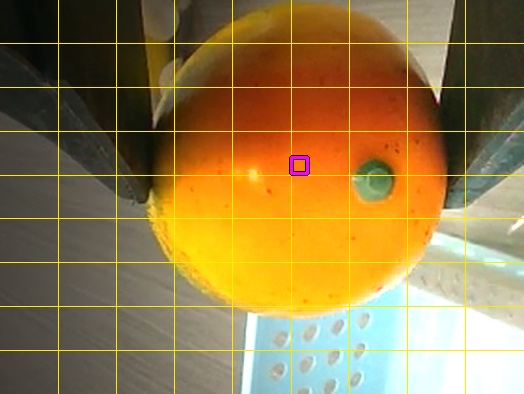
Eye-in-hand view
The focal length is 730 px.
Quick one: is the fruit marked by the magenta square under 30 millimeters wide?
no
